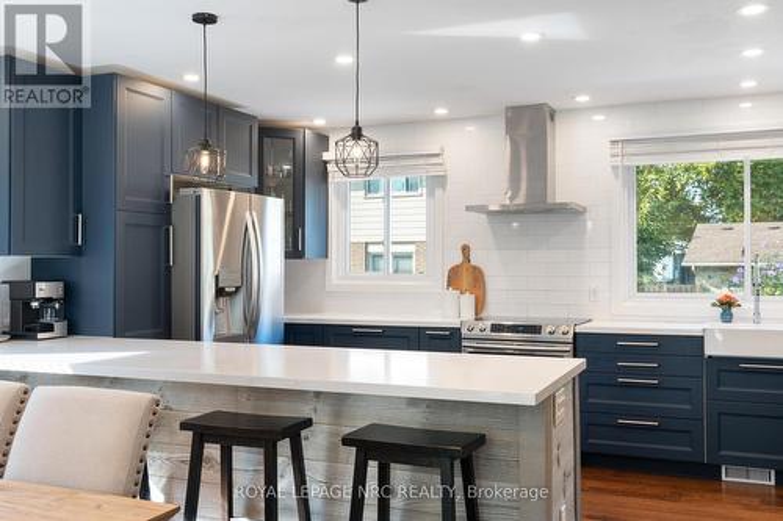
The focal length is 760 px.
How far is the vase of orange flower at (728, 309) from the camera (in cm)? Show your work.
Opposite edges: (734, 293), (720, 321)
True size ≈ 19.7 cm
Size in pixels = √((734 - 720)² + (321 - 293)²) = 31 px
Distance from the camera = focal length × true size / size in pixels = 760 × 19.7 / 31 = 483.0 cm
